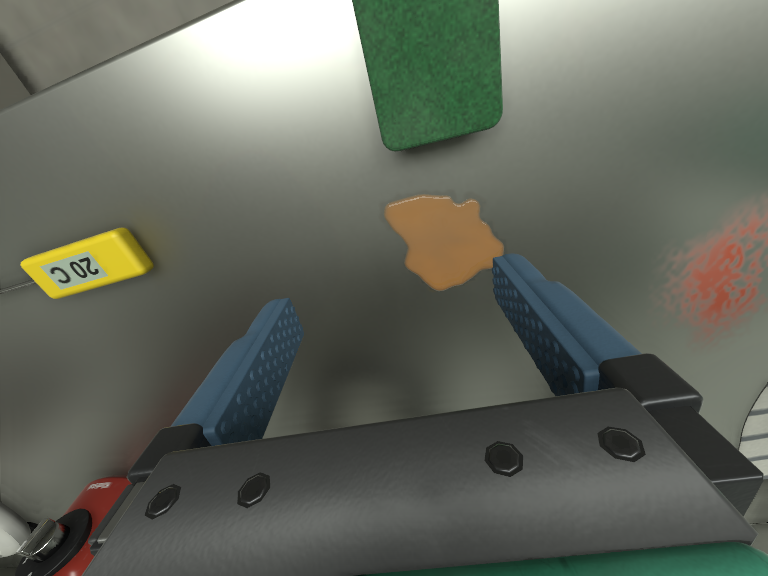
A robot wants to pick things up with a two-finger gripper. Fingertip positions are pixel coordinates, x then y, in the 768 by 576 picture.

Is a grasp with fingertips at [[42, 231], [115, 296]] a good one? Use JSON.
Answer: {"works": true}

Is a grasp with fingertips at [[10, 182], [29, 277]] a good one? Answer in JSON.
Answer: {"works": false, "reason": "slips"}

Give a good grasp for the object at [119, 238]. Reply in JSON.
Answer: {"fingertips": [[66, 227], [118, 291]]}

